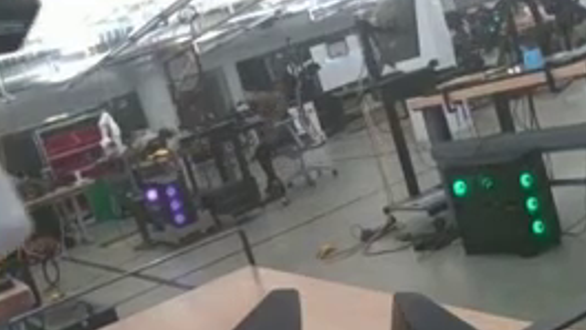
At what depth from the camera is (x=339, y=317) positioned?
419mm

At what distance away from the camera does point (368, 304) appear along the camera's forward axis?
17.01 inches

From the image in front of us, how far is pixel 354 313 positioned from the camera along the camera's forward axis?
42.1 cm

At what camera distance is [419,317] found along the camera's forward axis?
3.77 inches
